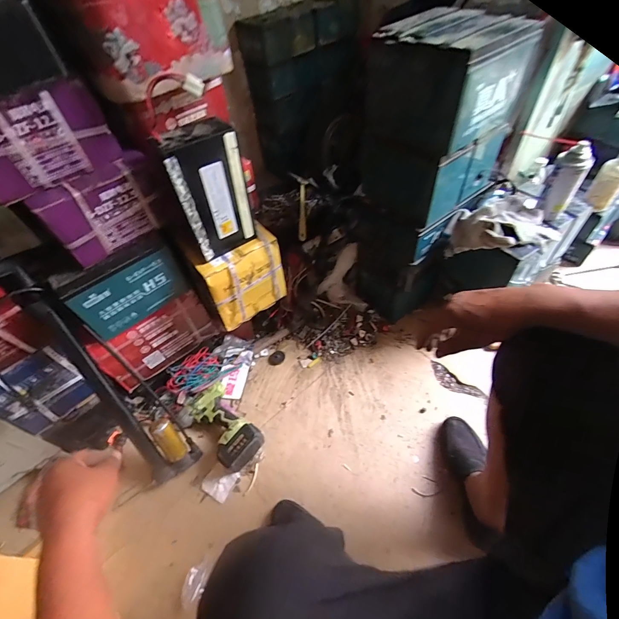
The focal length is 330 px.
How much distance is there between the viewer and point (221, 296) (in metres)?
0.749

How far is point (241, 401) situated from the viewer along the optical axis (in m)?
0.957

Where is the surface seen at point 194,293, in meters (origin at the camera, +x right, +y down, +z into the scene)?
(-0.295, -0.040, 0.835)

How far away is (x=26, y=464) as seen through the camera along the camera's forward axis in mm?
794

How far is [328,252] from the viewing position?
42.48 inches

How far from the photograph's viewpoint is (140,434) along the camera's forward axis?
31.04 inches

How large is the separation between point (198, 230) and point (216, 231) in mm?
45

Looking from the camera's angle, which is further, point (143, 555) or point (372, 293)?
point (372, 293)

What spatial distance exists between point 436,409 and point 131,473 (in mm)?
818

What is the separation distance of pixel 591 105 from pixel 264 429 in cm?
132.8

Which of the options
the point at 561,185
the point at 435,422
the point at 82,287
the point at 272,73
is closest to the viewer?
the point at 82,287

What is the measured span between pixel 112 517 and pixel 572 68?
5.130ft

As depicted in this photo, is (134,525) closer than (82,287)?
No

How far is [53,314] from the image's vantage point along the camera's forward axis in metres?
0.633

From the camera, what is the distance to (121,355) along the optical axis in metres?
0.790

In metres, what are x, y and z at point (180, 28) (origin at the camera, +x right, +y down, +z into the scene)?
(-0.192, -0.417, 0.484)

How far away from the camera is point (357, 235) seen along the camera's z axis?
1.045 meters

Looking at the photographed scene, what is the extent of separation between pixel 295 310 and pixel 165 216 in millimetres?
467

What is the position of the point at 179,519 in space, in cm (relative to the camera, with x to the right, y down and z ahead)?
(-30.9, 50.0, 77.3)

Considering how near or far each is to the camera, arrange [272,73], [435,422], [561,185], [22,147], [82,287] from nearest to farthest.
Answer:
[22,147] → [82,287] → [561,185] → [435,422] → [272,73]

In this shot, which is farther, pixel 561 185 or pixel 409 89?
pixel 409 89

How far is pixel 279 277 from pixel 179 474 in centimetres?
56.1

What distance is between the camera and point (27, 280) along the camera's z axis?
1.986 ft
